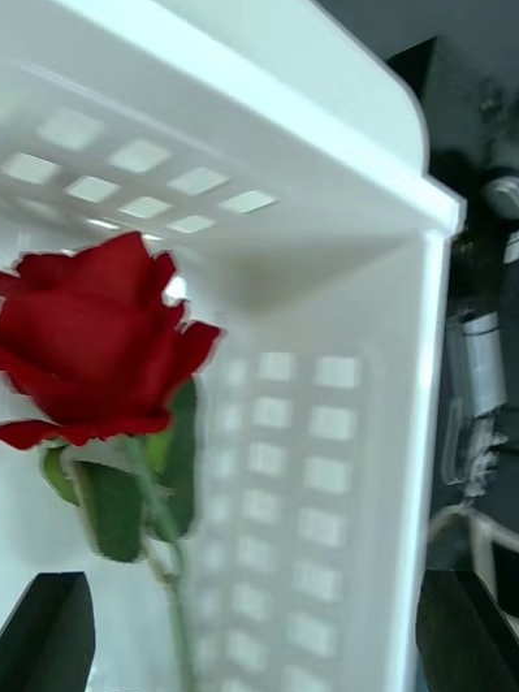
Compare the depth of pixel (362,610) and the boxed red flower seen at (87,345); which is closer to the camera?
boxed red flower seen at (87,345)

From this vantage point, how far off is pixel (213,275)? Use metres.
0.276

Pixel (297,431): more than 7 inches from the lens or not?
yep

